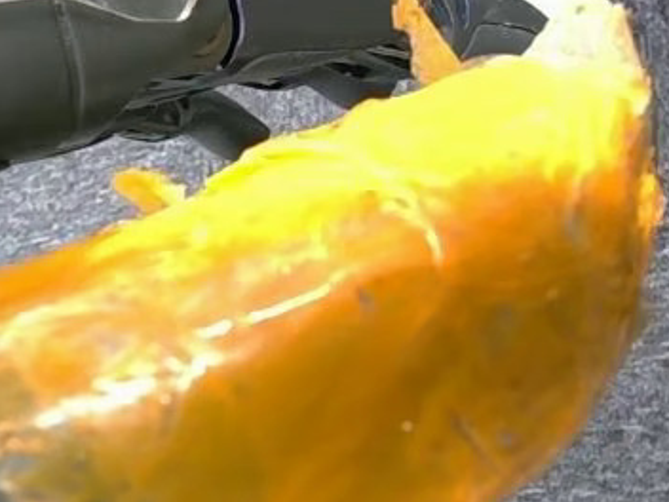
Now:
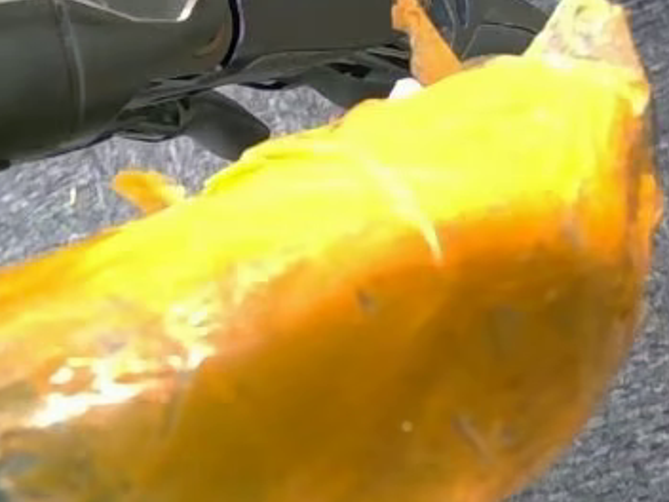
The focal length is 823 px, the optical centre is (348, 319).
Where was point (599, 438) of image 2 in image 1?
[663, 473]
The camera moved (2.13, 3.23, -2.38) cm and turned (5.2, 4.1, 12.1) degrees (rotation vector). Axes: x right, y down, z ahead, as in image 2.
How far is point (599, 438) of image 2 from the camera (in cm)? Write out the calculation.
In image 1: (663, 473)
Lens distortion: small
Corrected for the turn = (663, 473) rotated by (-5.2, -4.1, -12.1) degrees = (635, 483)
Disparity in y = 483 - 438 = 45 px
Pixels from centre = 483 - 319 = 164 px
Depth = (focal length · move down - pixels from centre · move ahead) / disparity = (823 · 3.23 - 164 · (-2.38)) / 45 = (2658.29 - (-390.32)) / 45 = 3048.61 / 45 = 67.7 cm
